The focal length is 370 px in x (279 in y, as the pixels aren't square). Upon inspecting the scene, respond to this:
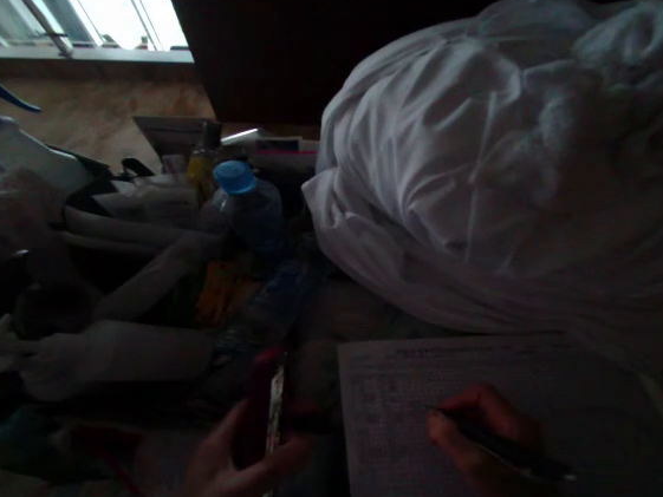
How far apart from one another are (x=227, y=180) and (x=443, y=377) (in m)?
0.314

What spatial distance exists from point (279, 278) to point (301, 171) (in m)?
0.219

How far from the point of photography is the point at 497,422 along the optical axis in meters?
0.258

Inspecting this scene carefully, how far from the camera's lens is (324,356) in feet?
1.356

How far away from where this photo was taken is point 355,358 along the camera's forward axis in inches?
14.27

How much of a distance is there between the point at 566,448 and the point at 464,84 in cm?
38.7

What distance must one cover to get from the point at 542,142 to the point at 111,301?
0.405 meters

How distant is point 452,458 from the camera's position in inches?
9.86

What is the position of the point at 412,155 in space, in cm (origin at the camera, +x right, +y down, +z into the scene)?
(5.3, -7.9, 25.1)

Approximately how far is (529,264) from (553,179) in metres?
0.070

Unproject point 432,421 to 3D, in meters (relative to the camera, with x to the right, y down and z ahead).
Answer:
(0.079, 0.180, 0.276)

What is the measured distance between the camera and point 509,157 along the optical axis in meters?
0.224

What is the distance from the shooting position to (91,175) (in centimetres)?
46.5

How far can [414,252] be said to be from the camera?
1.147 feet

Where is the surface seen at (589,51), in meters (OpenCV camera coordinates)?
(0.169, -0.170, 0.261)

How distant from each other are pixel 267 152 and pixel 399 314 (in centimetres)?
32.9

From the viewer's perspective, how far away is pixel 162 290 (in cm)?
40.8

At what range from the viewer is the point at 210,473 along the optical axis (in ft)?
0.727
